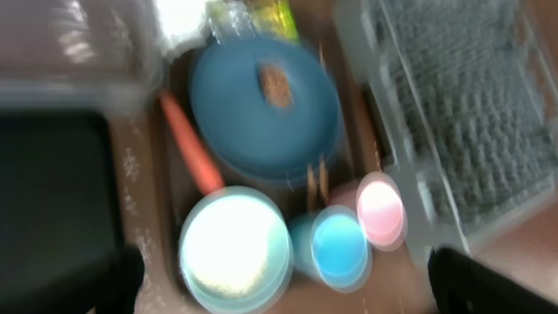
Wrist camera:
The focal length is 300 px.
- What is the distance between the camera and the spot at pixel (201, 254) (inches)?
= 13.3
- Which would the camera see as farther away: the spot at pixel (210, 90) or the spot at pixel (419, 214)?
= spot at pixel (419, 214)
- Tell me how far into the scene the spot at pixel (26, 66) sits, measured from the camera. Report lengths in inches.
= 12.6
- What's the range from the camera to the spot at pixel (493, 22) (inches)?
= 27.8
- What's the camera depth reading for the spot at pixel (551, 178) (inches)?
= 25.7
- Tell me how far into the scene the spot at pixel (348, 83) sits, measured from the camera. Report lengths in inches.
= 20.2
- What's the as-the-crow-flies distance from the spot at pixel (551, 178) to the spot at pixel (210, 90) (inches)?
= 29.9
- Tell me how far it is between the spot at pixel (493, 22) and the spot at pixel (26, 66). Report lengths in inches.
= 35.5
